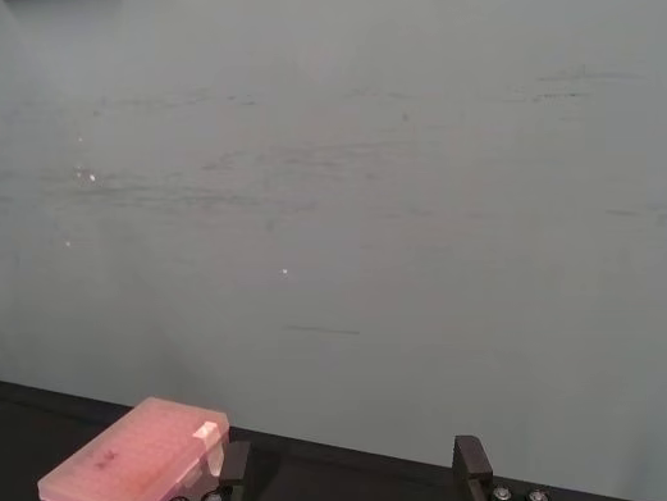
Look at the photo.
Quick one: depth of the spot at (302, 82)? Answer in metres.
0.639
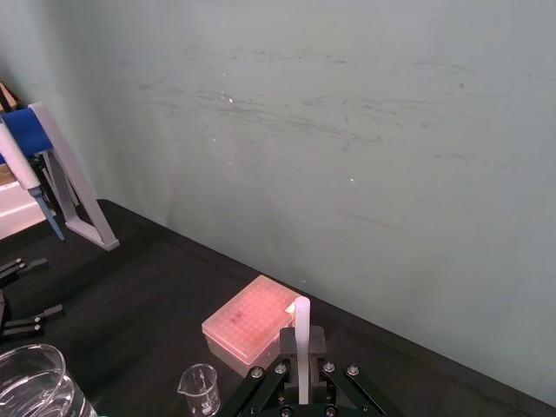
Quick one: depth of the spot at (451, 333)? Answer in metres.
0.753
